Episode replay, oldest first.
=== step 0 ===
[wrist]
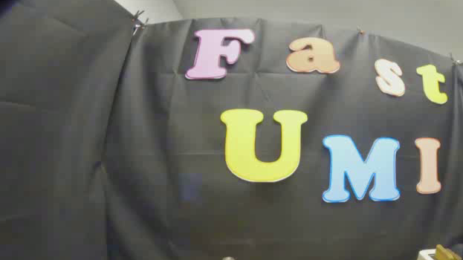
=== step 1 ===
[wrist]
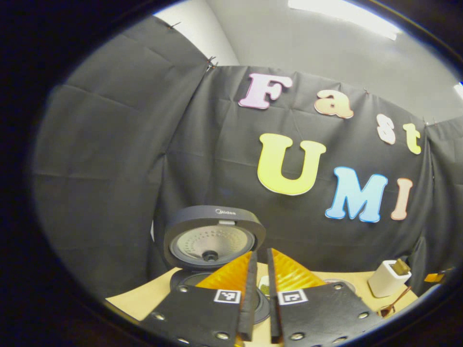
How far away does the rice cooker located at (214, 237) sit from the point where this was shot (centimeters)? around 35.8 centimeters
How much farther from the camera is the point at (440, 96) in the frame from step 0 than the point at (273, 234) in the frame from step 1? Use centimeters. 22.4 centimeters
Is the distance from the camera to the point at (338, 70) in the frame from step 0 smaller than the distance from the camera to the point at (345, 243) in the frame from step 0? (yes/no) no
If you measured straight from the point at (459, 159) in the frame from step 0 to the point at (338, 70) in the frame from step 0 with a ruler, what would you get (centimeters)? around 91.0 centimeters
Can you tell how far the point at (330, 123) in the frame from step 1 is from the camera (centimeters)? around 75.3 centimeters
